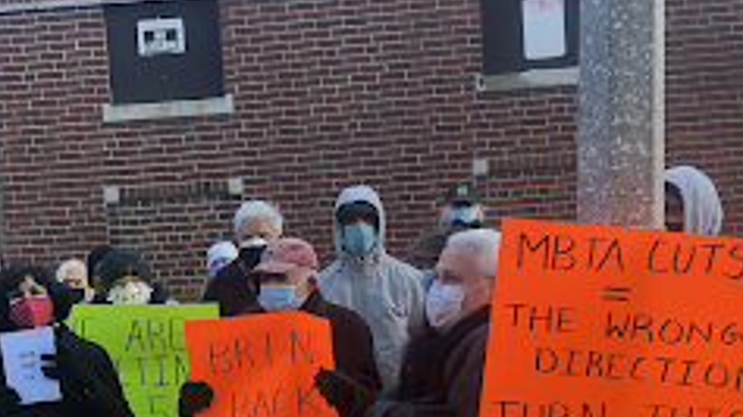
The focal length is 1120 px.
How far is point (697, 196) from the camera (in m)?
3.657
